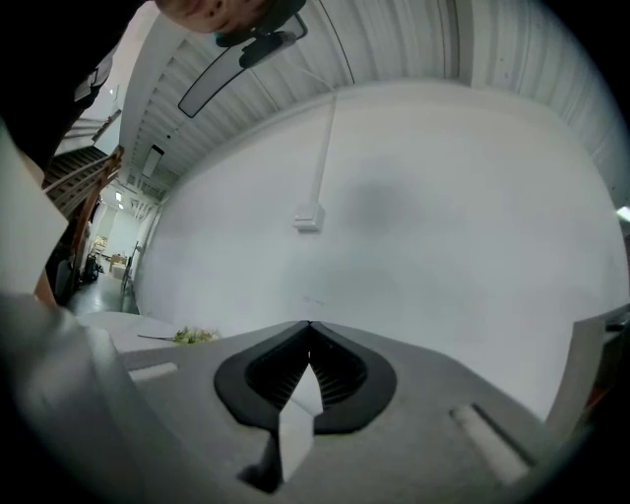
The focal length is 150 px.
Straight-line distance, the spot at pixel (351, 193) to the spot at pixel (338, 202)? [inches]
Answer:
2
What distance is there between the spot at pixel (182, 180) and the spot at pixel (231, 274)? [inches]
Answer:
103
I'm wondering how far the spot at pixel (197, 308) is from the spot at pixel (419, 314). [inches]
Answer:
38
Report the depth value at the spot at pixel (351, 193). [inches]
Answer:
18
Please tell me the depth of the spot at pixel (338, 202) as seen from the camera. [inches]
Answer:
19
